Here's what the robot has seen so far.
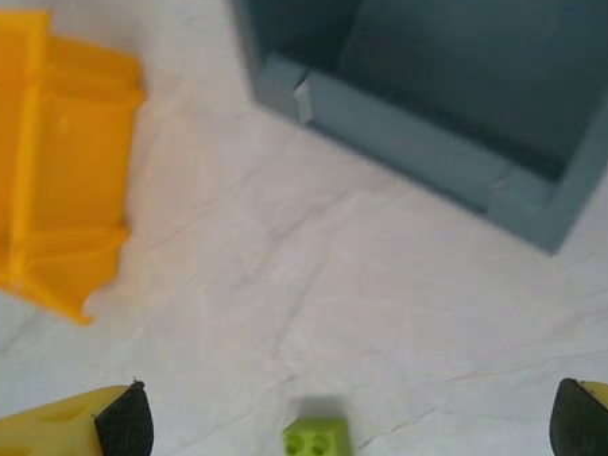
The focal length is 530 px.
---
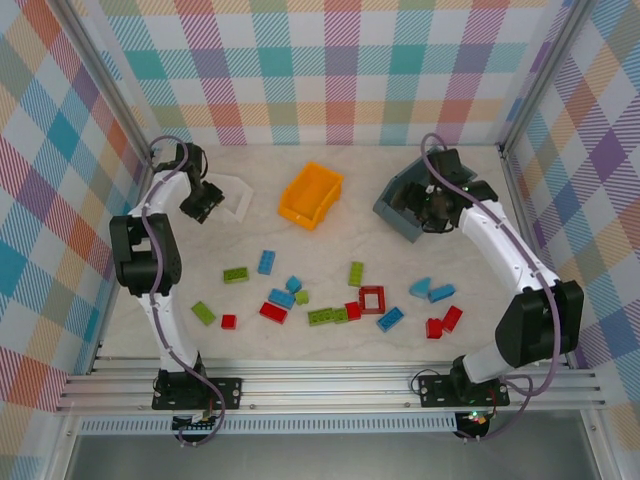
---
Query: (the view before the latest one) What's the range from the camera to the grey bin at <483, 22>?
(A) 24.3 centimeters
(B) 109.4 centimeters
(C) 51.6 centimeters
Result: A
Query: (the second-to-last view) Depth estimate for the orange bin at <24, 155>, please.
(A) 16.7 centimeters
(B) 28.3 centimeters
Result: B
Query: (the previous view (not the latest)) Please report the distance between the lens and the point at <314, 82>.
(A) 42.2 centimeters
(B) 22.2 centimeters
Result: B
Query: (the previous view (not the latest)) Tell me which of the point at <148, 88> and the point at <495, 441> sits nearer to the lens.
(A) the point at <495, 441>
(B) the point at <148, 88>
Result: A
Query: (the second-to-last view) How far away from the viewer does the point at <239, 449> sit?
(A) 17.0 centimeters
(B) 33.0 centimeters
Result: B
